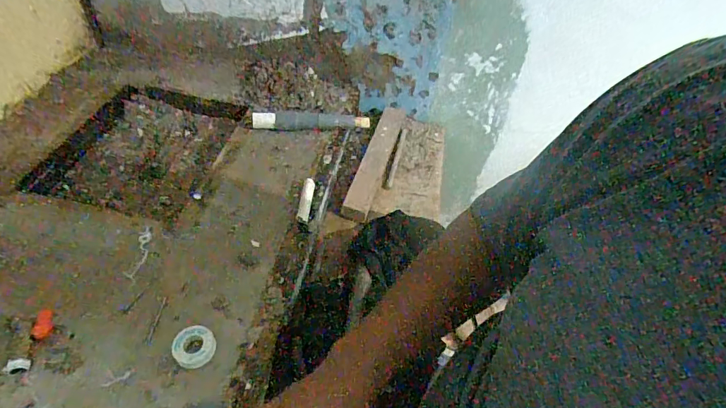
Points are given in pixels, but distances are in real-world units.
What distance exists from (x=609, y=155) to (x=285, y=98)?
75.2cm

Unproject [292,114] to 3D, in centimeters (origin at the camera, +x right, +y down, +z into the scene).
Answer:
(-15.1, -19.1, 89.0)

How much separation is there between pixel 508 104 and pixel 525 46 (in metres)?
0.148

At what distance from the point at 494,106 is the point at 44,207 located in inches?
37.90

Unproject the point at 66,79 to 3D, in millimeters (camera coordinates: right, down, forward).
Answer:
(-672, -283, 950)

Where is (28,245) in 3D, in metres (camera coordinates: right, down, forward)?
(-0.513, 0.063, 0.642)

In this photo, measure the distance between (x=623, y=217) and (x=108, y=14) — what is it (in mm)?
1203

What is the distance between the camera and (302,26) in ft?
3.161

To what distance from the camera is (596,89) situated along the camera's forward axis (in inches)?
41.29

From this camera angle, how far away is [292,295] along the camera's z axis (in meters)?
0.629

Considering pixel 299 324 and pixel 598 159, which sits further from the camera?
pixel 299 324

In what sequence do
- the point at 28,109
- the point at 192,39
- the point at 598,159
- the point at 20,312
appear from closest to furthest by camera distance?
the point at 598,159 → the point at 20,312 → the point at 28,109 → the point at 192,39

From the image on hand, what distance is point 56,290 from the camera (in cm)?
60.1

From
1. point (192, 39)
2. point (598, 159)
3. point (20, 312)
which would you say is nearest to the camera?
point (598, 159)

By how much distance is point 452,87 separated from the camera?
1015mm

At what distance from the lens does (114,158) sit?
84.6 cm

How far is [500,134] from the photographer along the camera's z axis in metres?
1.099

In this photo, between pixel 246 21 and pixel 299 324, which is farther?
pixel 246 21

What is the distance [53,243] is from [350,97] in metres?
0.670

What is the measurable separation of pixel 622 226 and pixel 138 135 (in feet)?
3.123

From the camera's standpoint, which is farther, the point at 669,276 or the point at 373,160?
the point at 373,160

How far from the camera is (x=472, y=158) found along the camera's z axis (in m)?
1.145

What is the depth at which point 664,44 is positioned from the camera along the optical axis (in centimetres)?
95.5
